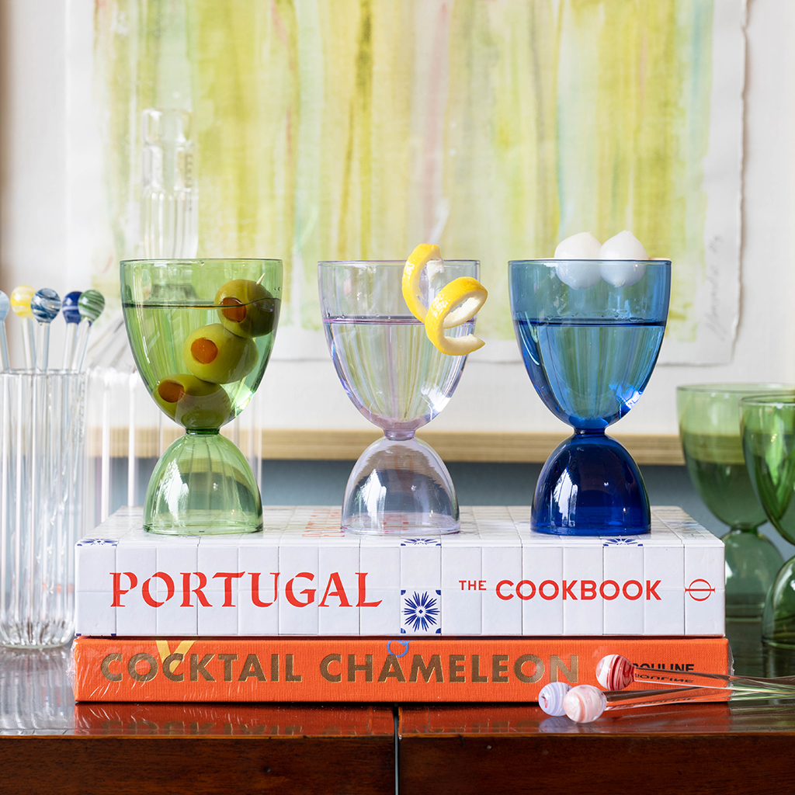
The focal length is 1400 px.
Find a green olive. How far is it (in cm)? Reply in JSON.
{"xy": [193, 401], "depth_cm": 59.5}
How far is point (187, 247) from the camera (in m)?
0.79
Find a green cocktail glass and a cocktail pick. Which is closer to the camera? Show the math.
Green cocktail glass: pixel (202, 381), depth: about 59.0 cm
Cocktail pick: pixel (44, 318), depth: about 67.5 cm
Depths: 59.0 < 67.5
Closer: green cocktail glass
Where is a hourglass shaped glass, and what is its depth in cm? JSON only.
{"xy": [590, 382], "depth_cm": 58.6}
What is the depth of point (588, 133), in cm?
81.8
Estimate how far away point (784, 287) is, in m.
0.82
